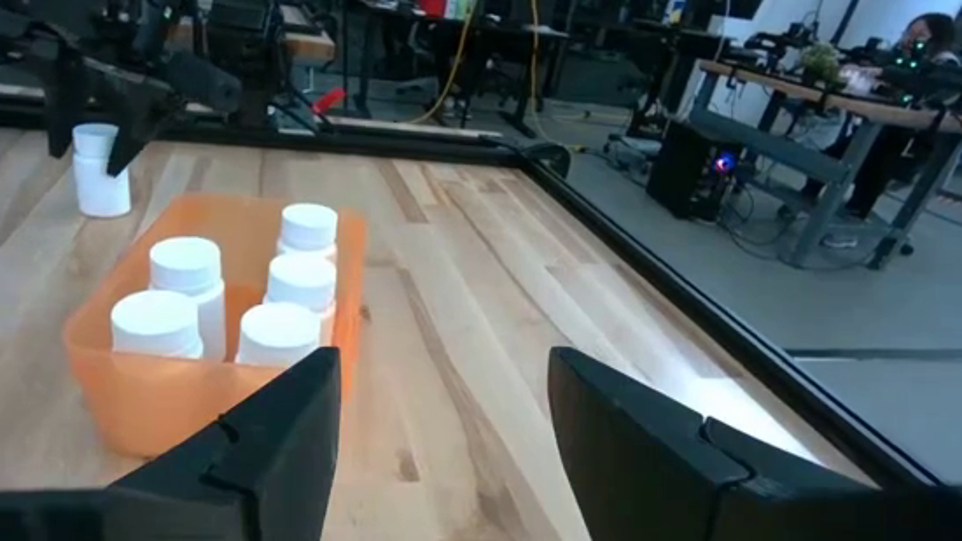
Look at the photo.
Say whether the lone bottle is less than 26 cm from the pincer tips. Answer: No
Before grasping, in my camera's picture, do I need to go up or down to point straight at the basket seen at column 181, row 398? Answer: Down
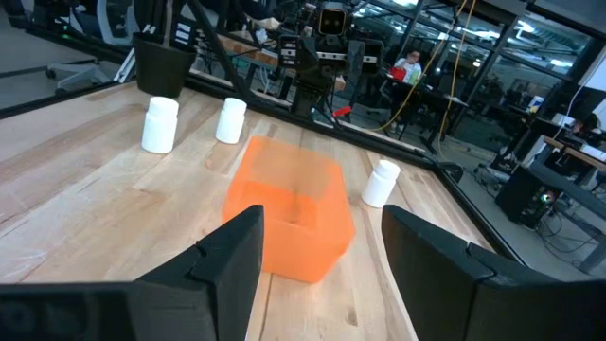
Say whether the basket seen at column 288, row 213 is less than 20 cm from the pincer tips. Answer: No
